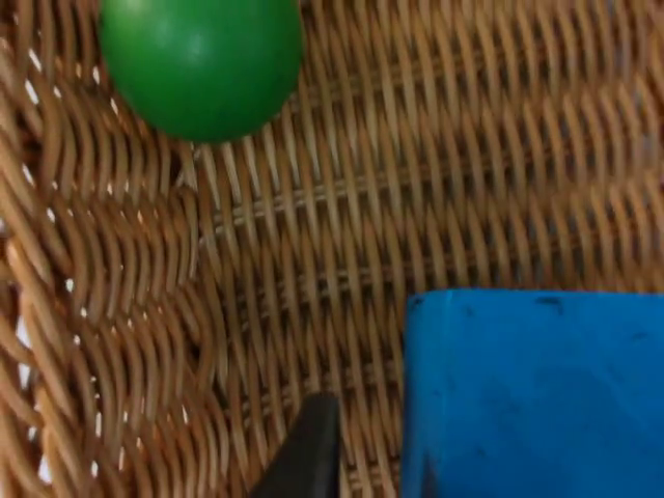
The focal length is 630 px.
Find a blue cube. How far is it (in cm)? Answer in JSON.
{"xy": [533, 394], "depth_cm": 11.2}
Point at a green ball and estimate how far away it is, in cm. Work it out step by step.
Location: (202, 63)
Opposite edges: (108, 71), (298, 71)
Apparent size = 298 - 108 = 190 px
True size ≈ 4.1 cm
Distance = focal length * true size / apparent size = 630 * 4.1 / 190 = 13.6 cm
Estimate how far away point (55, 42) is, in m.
0.134
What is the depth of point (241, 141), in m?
0.165
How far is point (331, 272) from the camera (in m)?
0.165
